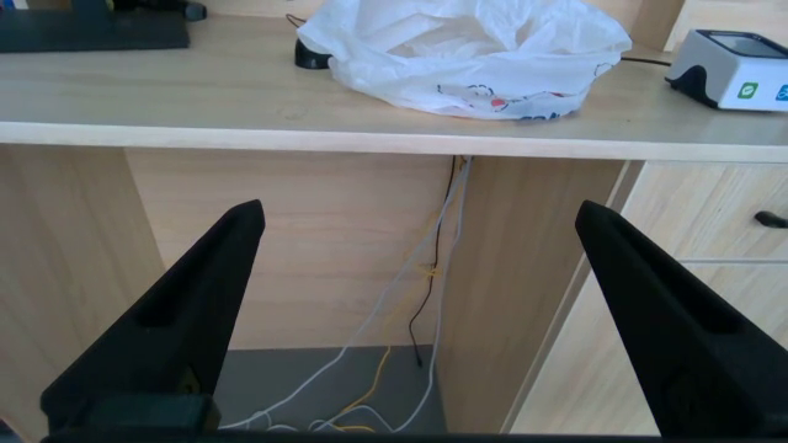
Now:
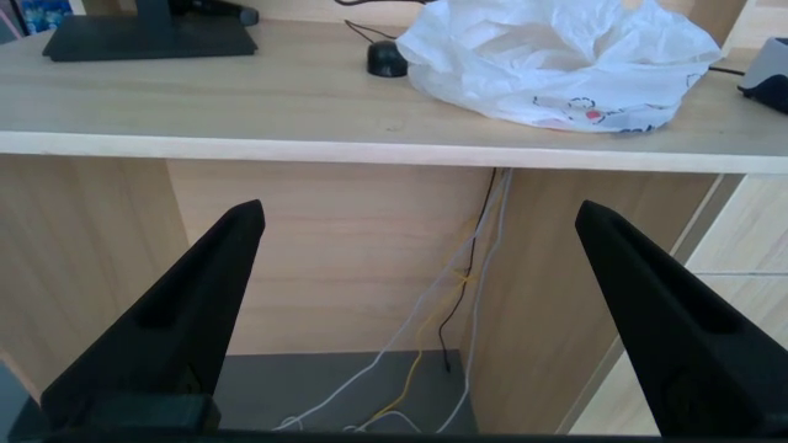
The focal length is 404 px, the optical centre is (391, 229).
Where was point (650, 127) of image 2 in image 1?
[554, 115]
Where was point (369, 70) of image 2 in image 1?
[297, 63]
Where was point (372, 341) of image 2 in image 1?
[338, 336]
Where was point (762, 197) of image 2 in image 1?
[669, 184]
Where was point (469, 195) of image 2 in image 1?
[429, 189]
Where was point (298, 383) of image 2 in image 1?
[268, 377]
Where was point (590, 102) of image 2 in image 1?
[487, 90]
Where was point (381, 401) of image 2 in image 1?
[349, 395]
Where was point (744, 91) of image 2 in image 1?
[670, 82]
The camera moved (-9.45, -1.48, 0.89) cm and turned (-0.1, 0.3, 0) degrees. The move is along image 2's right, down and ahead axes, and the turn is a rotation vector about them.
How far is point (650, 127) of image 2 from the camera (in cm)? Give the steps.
Match in image 1: (554, 115)
Lens distortion: small
Without the rotation = (554, 115) rotated by (0.1, -0.3, 0) degrees = (552, 114)
Parallax in x = 552 - 650 = -98 px
Pixels from centre = 552 - 391 = 161 px
Depth = (focal length * move right - pixels from centre * move ahead) / parallax = (404 * (-9.45) - 161 * 0.89) / (-98) = (-3817.8 - 143.29) / (-98) = -3961.09 / (-98) = 40.4 cm
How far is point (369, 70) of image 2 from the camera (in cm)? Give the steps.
Match in image 1: (297, 63)
Lens distortion: small
Without the rotation = (297, 63) rotated by (0.1, -0.3, 0) degrees = (295, 62)
Parallax in x = 295 - 369 = -74 px
Pixels from centre = 295 - 391 = -96 px
Depth = (focal length * move right - pixels from centre * move ahead) / parallax = (404 * (-9.45) - (-96) * 0.89) / (-74) = (-3817.8 - (-85.44)) / (-74) = -3732.36 / (-74) = 50.4 cm
